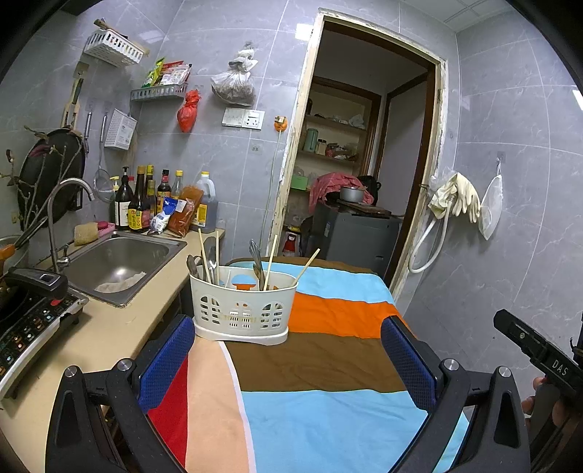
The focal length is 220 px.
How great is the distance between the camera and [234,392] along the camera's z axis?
285 mm

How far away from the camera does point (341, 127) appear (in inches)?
80.46

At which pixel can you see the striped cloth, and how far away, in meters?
(328, 408), 0.277 meters

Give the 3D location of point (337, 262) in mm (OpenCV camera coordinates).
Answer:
(178, 35, 798)

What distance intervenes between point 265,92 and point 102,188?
31.28 inches

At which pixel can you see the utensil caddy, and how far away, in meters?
(243, 307), 0.360 meters

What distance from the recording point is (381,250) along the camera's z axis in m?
1.50

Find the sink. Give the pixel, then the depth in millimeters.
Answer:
[120,262], 703 millimeters

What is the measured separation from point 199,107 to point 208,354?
962 millimetres

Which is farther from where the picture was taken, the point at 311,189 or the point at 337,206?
the point at 311,189

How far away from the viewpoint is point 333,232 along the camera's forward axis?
1.40 meters

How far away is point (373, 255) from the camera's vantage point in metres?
1.50

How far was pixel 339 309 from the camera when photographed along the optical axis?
1.829 ft

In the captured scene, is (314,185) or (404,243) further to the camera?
(314,185)

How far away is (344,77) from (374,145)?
2.661 feet

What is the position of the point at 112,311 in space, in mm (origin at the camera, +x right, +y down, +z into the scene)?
(-371, 123, 354)

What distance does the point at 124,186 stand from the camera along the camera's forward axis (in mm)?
705

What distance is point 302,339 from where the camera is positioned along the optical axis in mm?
436

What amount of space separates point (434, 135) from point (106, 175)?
1568 millimetres

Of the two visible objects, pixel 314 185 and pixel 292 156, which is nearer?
pixel 292 156
